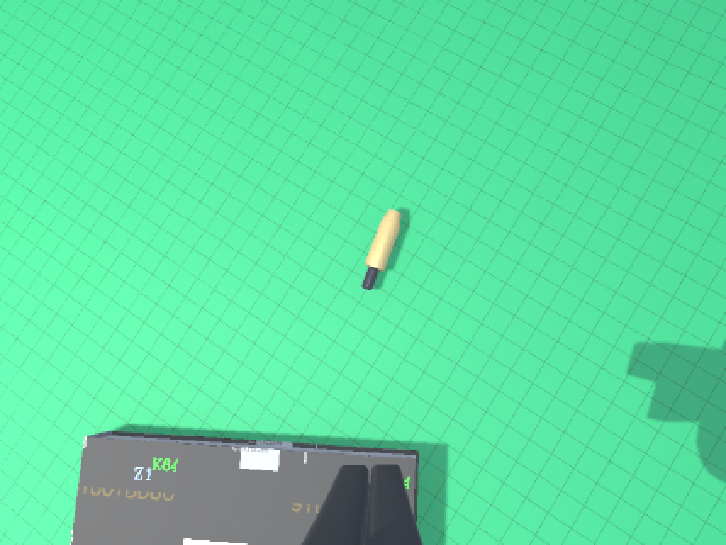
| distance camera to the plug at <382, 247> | 9.6 in |
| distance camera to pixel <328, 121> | 10.6 in |
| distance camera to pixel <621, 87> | 9.5 in |
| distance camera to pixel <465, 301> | 9.5 in |
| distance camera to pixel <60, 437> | 10.7 in |
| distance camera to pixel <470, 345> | 9.4 in |
